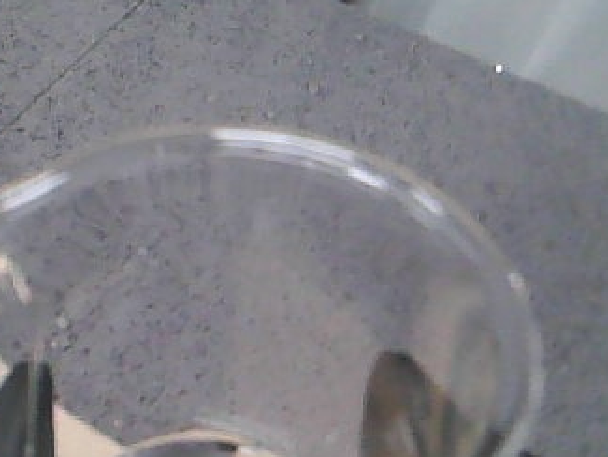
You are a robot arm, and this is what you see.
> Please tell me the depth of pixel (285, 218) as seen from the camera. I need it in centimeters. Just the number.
8.5
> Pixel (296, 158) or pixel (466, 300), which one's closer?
pixel (296, 158)
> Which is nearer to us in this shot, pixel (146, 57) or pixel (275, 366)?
pixel (275, 366)
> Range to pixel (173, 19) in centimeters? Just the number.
46.8
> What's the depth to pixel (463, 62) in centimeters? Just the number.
51.6
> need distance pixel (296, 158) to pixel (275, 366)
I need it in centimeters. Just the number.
4.4
